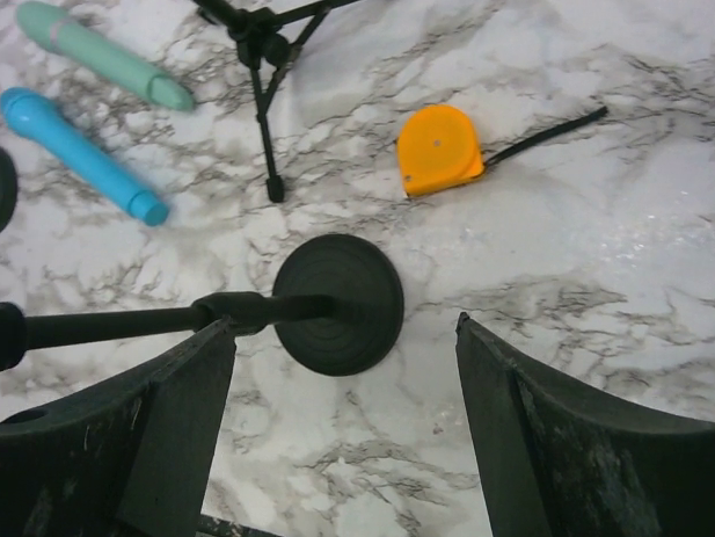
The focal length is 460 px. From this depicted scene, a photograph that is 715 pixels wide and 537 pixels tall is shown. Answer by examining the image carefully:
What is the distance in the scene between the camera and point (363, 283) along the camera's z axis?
0.341m

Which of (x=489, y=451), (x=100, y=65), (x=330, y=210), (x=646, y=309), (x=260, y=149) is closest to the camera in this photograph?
(x=489, y=451)

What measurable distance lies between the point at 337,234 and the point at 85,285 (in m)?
0.300

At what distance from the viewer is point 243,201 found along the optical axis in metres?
0.399

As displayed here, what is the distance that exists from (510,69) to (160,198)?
328 millimetres

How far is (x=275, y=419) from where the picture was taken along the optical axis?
0.381 meters

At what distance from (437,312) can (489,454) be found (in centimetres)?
21.9

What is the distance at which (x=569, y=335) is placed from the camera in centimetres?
29.5

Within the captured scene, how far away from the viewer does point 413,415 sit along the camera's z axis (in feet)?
1.098

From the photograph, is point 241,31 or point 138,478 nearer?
point 138,478

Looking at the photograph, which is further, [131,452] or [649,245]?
[649,245]

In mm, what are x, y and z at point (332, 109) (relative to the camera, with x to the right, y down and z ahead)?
(-21, -128, 368)

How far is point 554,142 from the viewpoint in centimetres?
30.1

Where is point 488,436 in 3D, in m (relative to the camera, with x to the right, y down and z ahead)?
(0.033, 0.042, 0.113)

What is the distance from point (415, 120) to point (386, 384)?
0.194m

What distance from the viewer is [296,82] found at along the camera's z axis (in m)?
0.382

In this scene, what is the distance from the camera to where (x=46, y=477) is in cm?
6.1

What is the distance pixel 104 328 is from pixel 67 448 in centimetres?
12.3

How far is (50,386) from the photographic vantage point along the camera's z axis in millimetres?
493

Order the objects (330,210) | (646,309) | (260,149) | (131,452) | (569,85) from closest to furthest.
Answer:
(131,452), (646,309), (569,85), (330,210), (260,149)

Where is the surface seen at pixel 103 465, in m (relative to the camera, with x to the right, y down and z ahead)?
(-0.042, 0.032, 0.074)

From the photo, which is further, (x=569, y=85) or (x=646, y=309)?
(x=569, y=85)

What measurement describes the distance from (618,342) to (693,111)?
14.8cm
